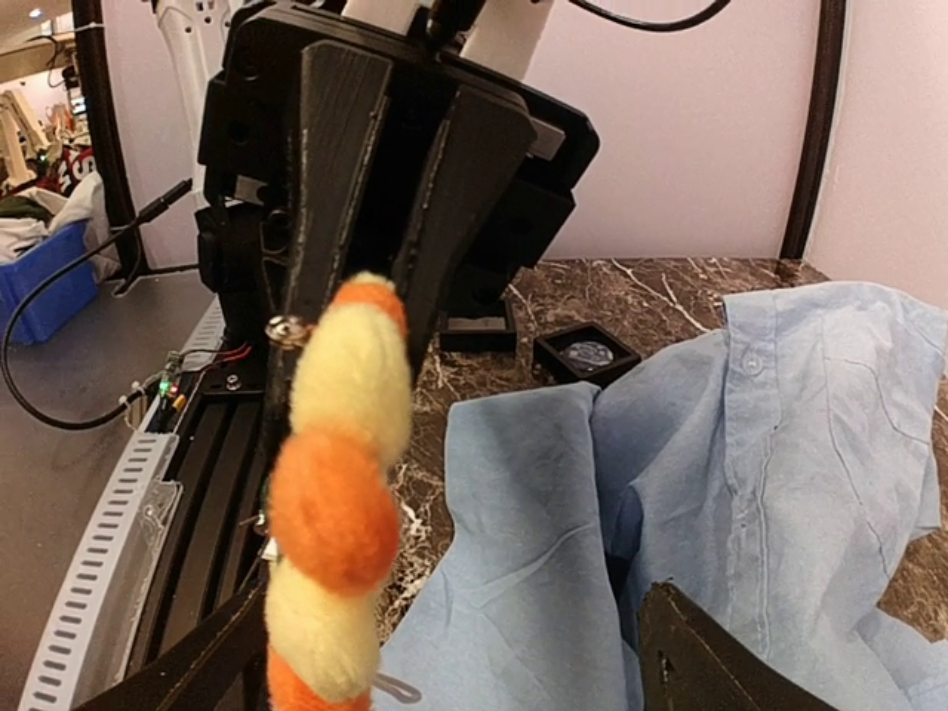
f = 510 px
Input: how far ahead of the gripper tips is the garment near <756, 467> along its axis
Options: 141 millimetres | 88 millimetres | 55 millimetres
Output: 88 millimetres
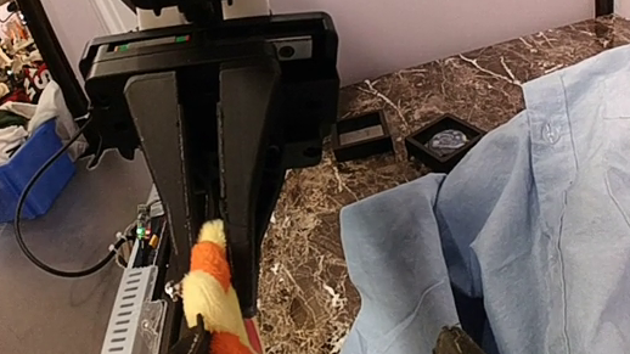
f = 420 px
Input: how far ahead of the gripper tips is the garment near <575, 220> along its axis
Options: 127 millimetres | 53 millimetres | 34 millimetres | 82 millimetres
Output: 82 millimetres
